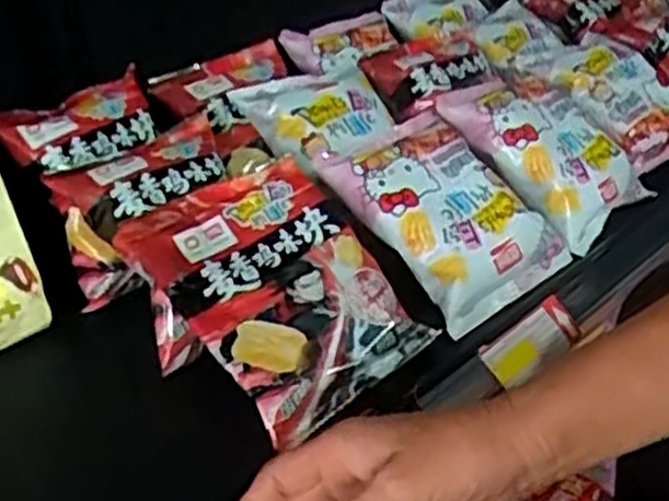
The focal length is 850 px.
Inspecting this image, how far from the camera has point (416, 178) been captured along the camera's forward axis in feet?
2.101

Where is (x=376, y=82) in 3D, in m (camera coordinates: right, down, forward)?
(0.039, -0.159, 0.801)

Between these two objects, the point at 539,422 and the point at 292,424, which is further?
the point at 292,424

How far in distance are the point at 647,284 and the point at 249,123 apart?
1.210 feet

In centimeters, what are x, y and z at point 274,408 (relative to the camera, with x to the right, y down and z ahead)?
(-3.7, 9.6, 51.8)

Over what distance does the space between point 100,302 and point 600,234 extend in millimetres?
404

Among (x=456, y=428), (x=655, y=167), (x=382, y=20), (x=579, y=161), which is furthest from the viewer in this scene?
(x=382, y=20)

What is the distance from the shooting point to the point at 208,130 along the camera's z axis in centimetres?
69.3

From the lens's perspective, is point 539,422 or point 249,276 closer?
point 539,422

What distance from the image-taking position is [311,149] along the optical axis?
0.685 meters

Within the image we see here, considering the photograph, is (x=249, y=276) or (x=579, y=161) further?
(x=579, y=161)

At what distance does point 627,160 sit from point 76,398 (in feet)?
1.717

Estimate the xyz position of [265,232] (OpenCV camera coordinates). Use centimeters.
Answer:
(-4.8, -1.3, 59.4)

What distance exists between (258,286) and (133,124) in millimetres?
199

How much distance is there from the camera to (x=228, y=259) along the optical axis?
573 mm

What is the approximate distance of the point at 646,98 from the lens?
815mm

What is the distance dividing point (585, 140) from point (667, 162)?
121mm

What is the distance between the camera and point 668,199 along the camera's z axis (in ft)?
2.509

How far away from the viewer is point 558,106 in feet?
2.470

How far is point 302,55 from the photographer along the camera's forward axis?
2.788ft

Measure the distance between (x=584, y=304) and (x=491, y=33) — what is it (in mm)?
368

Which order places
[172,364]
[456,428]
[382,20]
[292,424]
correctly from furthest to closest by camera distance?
[382,20], [172,364], [292,424], [456,428]

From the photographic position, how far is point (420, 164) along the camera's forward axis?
0.653m
